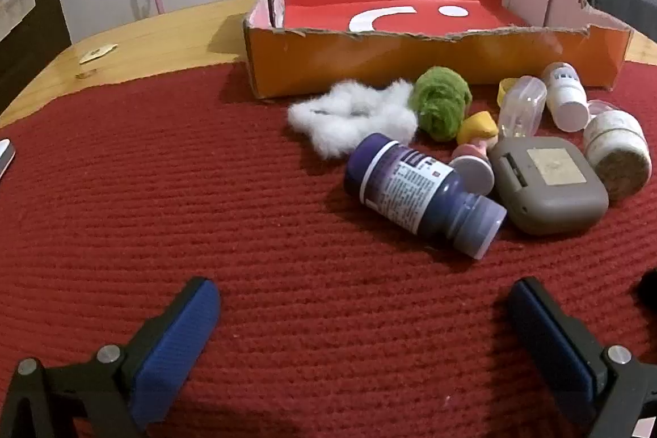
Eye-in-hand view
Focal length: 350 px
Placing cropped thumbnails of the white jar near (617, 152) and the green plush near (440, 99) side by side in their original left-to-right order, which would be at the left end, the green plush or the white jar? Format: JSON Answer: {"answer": "the green plush"}
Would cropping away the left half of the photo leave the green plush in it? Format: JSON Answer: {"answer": "yes"}
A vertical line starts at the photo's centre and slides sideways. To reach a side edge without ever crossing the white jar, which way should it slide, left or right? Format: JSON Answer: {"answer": "left"}
